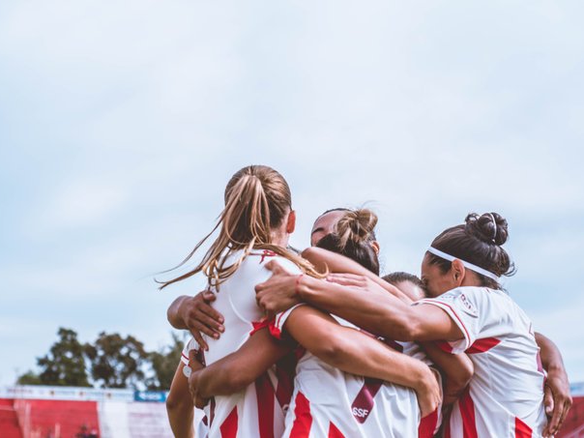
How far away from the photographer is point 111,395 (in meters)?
41.1

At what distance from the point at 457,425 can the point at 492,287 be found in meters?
0.72

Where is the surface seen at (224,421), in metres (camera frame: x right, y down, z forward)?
(-0.26, 0.78, 2.90)

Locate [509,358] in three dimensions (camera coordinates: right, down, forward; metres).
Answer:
(0.97, 0.62, 3.37)

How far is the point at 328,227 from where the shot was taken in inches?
148

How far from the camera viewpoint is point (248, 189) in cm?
307

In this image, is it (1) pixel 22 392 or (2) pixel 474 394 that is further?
(1) pixel 22 392

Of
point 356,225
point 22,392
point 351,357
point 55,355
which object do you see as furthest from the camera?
point 55,355

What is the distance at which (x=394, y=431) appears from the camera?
2.80 meters

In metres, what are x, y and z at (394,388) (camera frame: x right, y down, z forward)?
(0.39, 0.65, 2.87)

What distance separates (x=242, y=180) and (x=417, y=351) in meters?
1.02

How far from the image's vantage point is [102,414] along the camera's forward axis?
129ft

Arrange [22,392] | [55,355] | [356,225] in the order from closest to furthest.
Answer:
[356,225], [22,392], [55,355]

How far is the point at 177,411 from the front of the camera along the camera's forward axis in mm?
3915

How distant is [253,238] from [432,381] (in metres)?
0.91

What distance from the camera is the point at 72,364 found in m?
59.7

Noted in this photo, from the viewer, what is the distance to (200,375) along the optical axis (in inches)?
116

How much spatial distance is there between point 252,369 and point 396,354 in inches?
21.8

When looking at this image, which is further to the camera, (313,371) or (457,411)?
(457,411)

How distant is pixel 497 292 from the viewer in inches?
137

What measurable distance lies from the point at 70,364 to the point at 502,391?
60.4 m

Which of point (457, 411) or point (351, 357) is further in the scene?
point (457, 411)

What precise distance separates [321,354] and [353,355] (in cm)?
12
